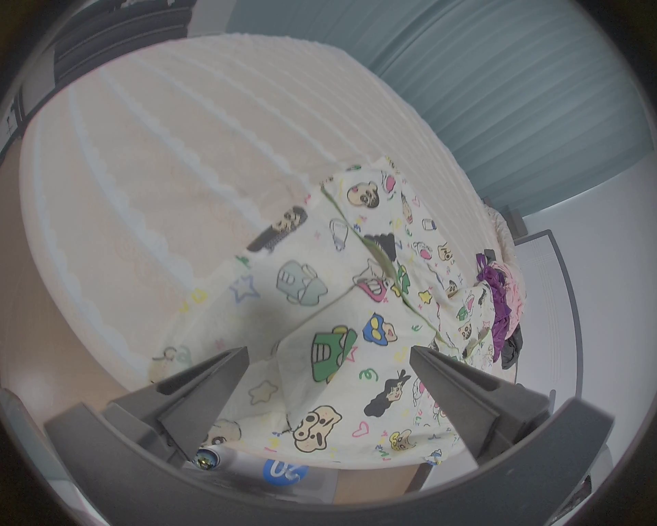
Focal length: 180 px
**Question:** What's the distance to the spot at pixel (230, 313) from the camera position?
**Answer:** approximately 11.5 centimetres

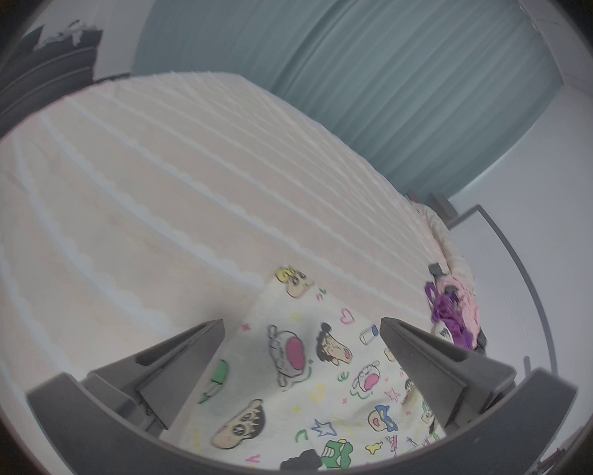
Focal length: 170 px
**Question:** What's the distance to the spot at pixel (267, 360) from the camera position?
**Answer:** approximately 13.1 centimetres

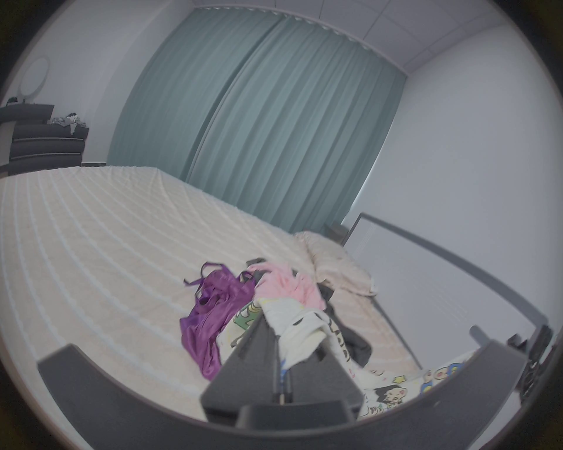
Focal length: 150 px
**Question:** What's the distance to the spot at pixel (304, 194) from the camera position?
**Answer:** approximately 151.7 centimetres

